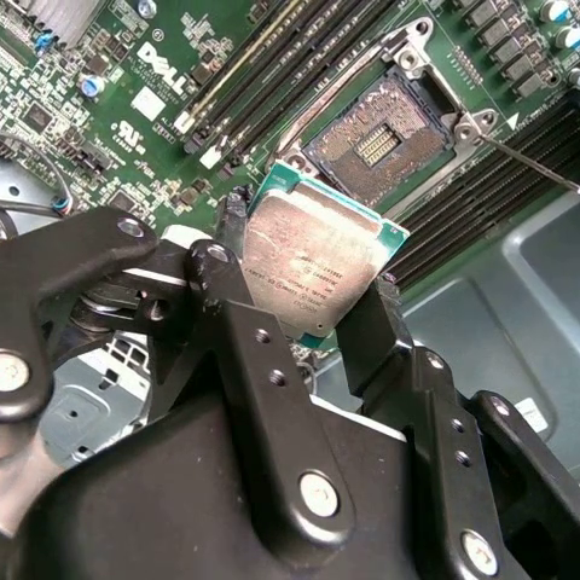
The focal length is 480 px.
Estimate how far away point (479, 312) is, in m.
0.251
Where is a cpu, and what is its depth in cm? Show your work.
Position in the image: (319, 259)
Edge pixels: (246, 224), (363, 292)
Span in pixels = √((363 - 246)² + (292 - 224)²) = 135 px
Real span ≈ 4.2 cm
Depth = focal length × real span / span in pixels = 480 × 4.2 / 135 = 14.9 cm
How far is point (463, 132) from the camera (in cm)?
23.5
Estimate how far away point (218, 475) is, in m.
0.066
